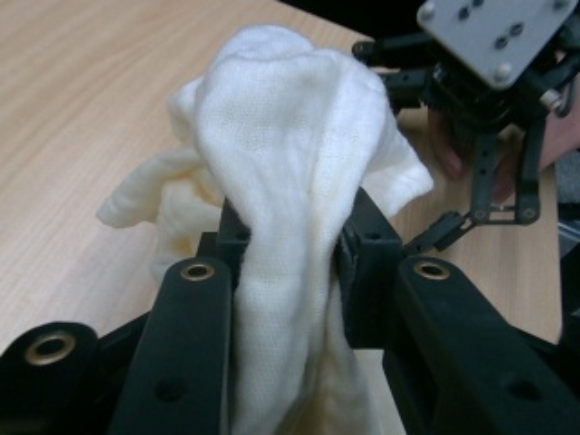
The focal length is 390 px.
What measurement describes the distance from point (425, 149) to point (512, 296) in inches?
4.72

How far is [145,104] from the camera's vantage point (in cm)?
27.1

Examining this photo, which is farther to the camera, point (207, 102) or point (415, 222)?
point (415, 222)

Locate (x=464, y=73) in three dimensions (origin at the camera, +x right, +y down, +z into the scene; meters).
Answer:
(0.085, -0.071, 0.198)

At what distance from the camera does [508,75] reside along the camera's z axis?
16.8 centimetres

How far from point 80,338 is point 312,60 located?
3.13 inches

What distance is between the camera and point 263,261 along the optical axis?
84mm

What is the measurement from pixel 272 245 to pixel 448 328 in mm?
38

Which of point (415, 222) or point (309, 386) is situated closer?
point (309, 386)

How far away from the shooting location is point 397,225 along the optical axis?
0.262m

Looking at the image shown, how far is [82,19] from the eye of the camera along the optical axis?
0.999 feet

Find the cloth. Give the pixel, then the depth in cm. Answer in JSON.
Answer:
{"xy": [289, 164], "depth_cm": 9.7}

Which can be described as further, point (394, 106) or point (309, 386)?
point (394, 106)

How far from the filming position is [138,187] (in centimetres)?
14.9

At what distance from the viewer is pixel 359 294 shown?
86 mm

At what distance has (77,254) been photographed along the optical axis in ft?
0.670

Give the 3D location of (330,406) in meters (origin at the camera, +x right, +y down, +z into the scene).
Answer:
(0.009, 0.045, 0.093)

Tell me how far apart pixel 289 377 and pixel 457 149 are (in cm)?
23.9
